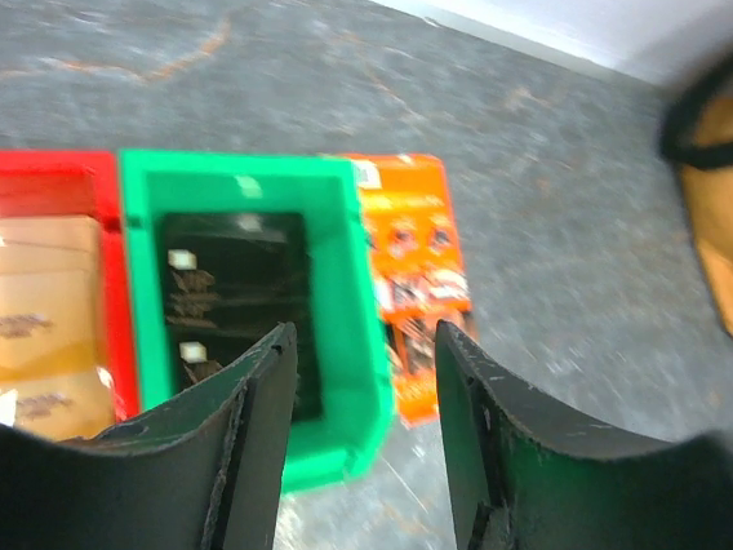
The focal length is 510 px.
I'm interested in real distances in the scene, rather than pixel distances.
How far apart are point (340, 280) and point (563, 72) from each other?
1.209 ft

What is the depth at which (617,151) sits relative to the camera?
1.702 feet

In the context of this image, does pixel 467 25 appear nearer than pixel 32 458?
No

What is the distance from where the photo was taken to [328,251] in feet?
0.995

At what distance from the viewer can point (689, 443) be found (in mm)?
36

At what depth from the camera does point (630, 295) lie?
0.481 meters

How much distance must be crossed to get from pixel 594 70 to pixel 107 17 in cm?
46.1

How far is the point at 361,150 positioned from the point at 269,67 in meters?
0.089

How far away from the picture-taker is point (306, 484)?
0.921 ft

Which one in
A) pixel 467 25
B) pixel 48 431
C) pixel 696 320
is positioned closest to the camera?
pixel 48 431

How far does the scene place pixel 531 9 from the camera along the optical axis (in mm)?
475

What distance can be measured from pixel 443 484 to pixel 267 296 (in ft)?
0.601

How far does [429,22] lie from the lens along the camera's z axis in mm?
441

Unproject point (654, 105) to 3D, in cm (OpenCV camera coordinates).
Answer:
(32.9, -19.3, 56.6)

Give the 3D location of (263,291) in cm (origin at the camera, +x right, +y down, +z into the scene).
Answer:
(-6.2, 1.0, 30.6)

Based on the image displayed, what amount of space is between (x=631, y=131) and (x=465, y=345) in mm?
518

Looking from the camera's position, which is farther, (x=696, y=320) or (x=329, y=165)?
(x=696, y=320)

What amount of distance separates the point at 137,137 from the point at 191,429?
28.7 cm

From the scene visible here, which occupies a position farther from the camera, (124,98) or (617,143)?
(617,143)

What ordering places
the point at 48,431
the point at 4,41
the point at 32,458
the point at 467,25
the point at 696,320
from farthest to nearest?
1. the point at 696,320
2. the point at 467,25
3. the point at 4,41
4. the point at 48,431
5. the point at 32,458

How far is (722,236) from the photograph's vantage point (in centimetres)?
51.7

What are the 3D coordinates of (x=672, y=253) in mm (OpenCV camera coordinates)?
(322, -22, 524)

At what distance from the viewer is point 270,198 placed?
295mm
